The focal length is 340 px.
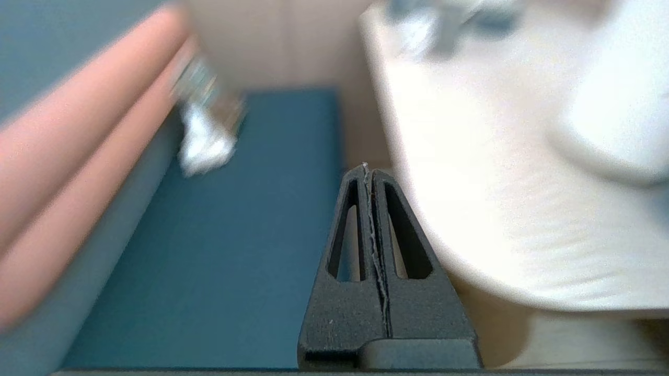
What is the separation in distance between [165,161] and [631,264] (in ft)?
3.578

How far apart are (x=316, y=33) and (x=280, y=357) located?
118.3cm

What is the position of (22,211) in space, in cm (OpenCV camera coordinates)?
(-48.8, 3.2, 52.2)

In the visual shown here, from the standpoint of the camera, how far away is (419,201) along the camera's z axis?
43.8 cm

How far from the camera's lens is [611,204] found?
0.428 metres

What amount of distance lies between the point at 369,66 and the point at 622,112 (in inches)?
43.97

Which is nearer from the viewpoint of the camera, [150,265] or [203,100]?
[150,265]

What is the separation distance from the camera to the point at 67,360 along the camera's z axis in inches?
24.79

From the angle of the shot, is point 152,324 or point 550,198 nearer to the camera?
point 550,198

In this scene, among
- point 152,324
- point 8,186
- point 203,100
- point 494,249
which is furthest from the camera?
point 203,100

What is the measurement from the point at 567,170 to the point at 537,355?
74.0 cm

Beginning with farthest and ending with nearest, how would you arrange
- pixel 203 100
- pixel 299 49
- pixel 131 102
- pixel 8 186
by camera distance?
pixel 299 49, pixel 203 100, pixel 131 102, pixel 8 186

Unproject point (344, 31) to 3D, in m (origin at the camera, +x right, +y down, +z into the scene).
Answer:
(0.032, -0.635, 1.341)

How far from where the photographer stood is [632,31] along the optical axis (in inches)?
15.82

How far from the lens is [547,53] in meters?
0.803

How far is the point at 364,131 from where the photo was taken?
5.459 ft

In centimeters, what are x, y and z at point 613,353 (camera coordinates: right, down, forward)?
(78.0, 45.6, 94.6)

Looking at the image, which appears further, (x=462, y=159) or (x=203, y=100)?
(x=203, y=100)

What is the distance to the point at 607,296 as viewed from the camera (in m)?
0.334

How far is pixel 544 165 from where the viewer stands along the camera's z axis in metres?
0.490

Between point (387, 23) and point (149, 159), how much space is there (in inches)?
31.22

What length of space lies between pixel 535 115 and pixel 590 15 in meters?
0.677

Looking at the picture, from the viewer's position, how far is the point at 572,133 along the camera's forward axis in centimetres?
51.0
